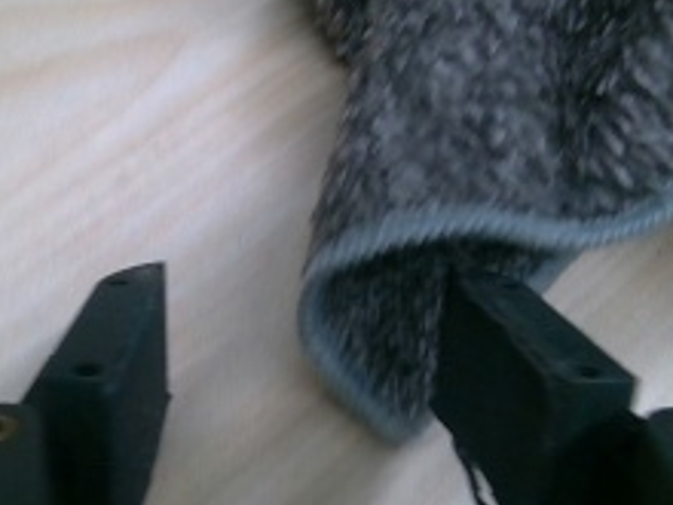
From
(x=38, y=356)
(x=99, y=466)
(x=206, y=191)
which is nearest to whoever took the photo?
(x=99, y=466)

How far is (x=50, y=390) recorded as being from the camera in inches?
2.61

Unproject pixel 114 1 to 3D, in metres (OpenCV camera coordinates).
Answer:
(-0.052, -0.058, 0.152)

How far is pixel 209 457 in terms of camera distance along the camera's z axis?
110mm

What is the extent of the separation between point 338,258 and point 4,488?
49 millimetres

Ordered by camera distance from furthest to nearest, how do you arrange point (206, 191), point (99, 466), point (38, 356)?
point (206, 191) > point (38, 356) > point (99, 466)

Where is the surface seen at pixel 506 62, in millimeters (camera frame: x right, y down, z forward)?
(29, -33, 121)

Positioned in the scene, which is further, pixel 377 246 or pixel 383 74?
pixel 383 74

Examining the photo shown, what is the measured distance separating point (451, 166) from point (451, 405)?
0.116 ft

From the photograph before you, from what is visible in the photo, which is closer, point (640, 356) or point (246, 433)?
point (246, 433)

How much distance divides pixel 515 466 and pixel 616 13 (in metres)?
0.083

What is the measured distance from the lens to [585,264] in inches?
5.80

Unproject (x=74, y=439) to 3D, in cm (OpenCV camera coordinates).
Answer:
(-2.8, 2.0, 6.7)

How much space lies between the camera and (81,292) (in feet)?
0.385

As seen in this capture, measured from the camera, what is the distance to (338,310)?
0.096 m

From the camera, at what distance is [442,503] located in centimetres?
11.6

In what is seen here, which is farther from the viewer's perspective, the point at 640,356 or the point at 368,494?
the point at 640,356

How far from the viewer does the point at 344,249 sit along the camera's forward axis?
87 mm

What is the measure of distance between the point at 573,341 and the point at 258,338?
5.9 cm

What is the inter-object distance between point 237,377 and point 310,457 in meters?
0.019

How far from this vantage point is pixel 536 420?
0.243ft

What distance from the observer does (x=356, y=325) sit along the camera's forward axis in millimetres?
98

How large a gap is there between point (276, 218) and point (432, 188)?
0.157 feet
